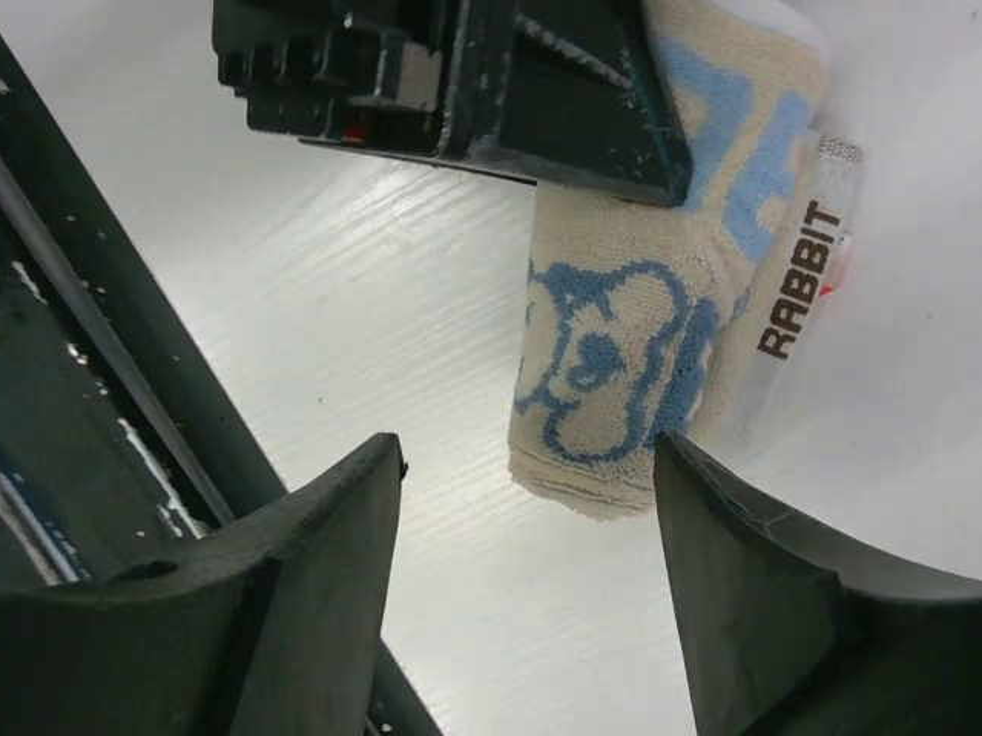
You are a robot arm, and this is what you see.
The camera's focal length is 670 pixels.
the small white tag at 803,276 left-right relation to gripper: right
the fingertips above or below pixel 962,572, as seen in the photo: above
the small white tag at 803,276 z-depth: 19.5 centimeters
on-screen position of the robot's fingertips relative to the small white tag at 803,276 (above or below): below
